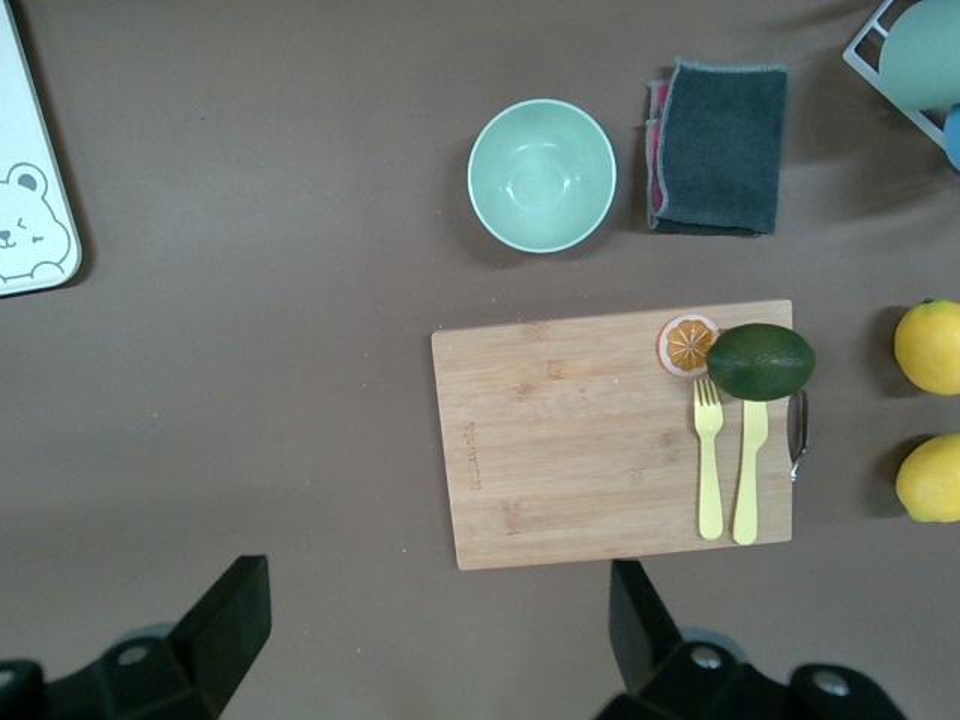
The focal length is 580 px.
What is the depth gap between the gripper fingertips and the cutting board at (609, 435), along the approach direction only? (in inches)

15.0 in

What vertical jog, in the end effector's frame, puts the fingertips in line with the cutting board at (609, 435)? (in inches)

Down: 2.1 in

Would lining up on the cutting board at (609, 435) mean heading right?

Yes

